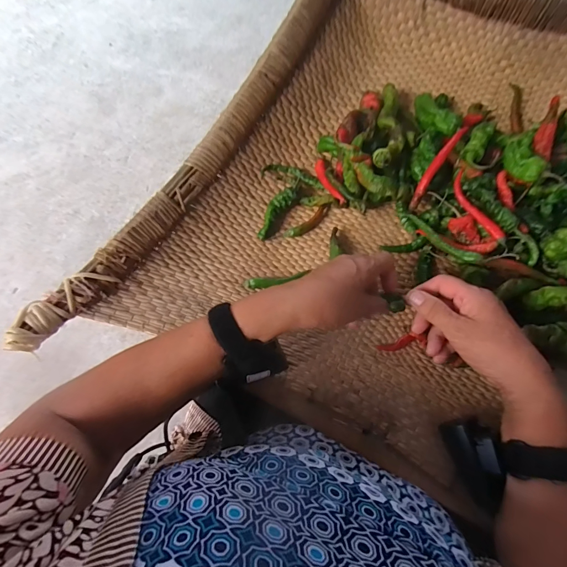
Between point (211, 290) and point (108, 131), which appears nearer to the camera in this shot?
point (211, 290)

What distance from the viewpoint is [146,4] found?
5.618 ft

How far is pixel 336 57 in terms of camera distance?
0.535 m

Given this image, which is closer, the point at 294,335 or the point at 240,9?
the point at 294,335

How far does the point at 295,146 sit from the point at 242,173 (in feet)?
0.321

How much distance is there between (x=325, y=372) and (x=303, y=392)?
0.107 feet

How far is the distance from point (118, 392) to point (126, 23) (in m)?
1.980

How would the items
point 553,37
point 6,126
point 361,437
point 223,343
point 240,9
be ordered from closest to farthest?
point 223,343
point 361,437
point 553,37
point 6,126
point 240,9

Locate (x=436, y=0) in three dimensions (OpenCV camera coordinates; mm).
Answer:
(212, -391, 488)

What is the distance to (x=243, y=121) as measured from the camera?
47.1 centimetres

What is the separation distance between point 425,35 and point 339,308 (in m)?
0.482

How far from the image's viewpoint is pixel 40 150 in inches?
48.73

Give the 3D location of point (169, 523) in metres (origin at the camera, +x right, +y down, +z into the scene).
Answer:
(-0.067, 0.140, 0.206)

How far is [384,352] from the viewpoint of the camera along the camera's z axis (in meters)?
0.401

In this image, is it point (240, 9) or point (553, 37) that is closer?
point (553, 37)

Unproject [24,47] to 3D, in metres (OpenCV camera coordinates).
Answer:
(-1.153, -1.047, 1.566)

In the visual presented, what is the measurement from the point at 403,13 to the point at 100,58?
149.0cm

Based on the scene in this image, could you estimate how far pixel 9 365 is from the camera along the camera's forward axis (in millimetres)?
940

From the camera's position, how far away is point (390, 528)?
0.756 feet

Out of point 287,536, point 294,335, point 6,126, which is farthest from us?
point 6,126

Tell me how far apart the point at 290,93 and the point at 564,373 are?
486 millimetres

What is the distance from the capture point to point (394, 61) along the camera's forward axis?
21.91 inches

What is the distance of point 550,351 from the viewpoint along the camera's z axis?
1.192 ft
